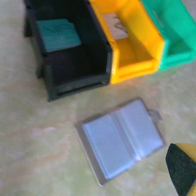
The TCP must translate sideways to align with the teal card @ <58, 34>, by 4.0 centimetres to the left.
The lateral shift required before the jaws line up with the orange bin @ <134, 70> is 10.9 centimetres to the right.
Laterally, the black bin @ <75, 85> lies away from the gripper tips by 0.5 centimetres to the left.
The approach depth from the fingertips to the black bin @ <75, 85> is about 20.0 centimetres.
